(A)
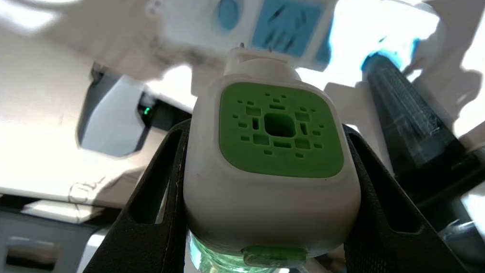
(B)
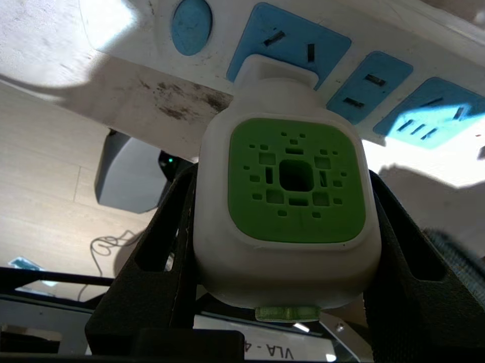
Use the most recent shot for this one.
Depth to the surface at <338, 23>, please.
It's roughly 12.6 cm from the lens.

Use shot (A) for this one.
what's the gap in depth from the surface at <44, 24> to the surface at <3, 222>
The surface at <3, 222> is farther by 11.7 cm.

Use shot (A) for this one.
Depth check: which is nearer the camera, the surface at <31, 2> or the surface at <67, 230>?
Should be the surface at <31, 2>.

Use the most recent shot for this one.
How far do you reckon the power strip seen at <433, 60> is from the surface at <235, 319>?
Estimated: 31.7 cm.

